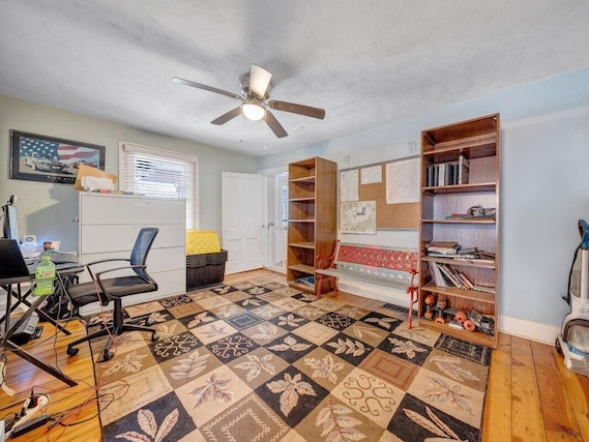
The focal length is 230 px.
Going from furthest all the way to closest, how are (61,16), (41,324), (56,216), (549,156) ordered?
1. (56,216)
2. (41,324)
3. (549,156)
4. (61,16)

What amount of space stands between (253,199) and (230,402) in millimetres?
3725

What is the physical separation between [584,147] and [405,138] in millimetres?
1551

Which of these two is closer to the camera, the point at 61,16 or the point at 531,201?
the point at 61,16

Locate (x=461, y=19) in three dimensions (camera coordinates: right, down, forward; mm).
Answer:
(1074, -1295, 1384)

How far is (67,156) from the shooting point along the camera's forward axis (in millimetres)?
3103

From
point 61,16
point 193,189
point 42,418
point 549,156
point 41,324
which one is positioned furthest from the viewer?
point 193,189

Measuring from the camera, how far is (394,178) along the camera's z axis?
291cm

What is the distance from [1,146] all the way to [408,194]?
15.4 ft

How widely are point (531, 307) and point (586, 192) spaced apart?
110 cm

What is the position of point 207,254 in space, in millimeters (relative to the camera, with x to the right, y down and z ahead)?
(-1360, 525, 3733)

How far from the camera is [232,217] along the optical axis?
14.9ft

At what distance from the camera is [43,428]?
1.31m

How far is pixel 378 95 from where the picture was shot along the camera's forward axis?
2.34m

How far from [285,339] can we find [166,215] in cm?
238

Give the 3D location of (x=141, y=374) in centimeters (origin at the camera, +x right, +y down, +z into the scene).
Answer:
(-108, 109, 170)

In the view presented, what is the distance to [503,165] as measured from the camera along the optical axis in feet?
6.88

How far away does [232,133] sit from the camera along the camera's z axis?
358 centimetres

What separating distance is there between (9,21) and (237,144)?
2.66m

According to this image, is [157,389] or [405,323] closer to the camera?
[157,389]

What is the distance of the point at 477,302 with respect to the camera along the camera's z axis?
2238mm

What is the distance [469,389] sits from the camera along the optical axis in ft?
4.65

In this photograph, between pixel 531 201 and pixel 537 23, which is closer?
pixel 537 23
